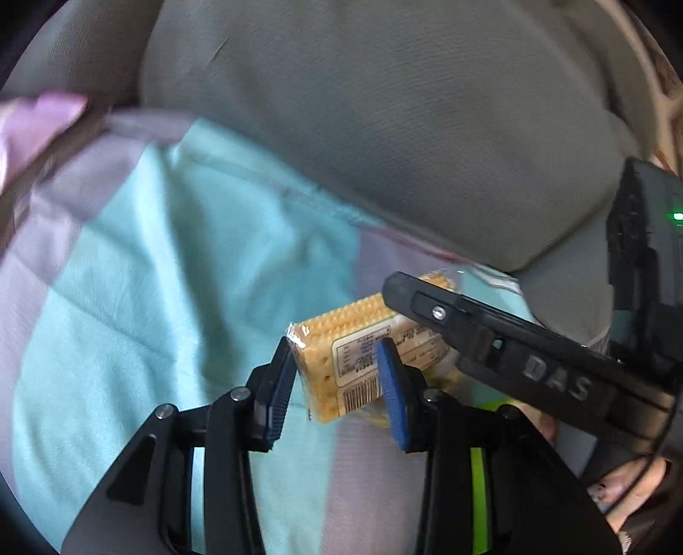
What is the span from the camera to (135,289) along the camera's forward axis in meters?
0.149

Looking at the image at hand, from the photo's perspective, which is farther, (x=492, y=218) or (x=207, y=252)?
(x=492, y=218)

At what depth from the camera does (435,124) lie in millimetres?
212

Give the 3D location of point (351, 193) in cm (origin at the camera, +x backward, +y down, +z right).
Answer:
(-28.5, -9.6, 1.0)

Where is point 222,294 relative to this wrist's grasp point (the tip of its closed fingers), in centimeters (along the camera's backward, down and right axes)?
(-5.1, -2.3, -8.9)

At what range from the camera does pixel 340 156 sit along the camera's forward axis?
24.7cm

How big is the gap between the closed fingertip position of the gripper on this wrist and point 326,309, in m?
0.098

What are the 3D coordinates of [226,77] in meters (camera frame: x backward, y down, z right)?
(-0.184, -0.202, -0.115)

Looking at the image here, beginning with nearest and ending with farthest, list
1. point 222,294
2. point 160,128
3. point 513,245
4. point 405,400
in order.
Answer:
point 405,400, point 222,294, point 160,128, point 513,245

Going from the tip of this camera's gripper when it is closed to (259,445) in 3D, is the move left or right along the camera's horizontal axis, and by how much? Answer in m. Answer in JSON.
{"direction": "left", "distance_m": 0.025}

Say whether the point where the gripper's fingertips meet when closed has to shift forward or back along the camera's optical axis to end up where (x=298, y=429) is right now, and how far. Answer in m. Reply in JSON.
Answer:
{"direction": "forward", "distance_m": 0.035}

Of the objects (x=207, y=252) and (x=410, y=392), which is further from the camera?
(x=207, y=252)

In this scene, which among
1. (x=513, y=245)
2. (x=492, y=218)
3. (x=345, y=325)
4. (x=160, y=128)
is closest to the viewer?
(x=345, y=325)

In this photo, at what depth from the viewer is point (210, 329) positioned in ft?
0.537

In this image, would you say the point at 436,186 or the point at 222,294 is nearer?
the point at 222,294

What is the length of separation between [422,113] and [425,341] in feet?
0.673

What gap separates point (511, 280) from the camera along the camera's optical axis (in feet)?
1.384

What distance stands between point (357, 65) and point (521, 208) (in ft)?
0.867

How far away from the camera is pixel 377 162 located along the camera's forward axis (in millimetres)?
249

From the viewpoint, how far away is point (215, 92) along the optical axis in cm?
19.7

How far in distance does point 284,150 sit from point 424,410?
0.266 meters

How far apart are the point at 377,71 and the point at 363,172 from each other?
110mm

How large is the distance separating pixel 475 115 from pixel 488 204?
4.55 inches

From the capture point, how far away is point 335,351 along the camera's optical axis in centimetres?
11.9

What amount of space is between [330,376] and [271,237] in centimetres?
15.3

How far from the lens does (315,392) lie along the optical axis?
119 mm

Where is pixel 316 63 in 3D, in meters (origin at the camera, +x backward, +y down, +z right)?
(-0.176, -0.195, -0.023)
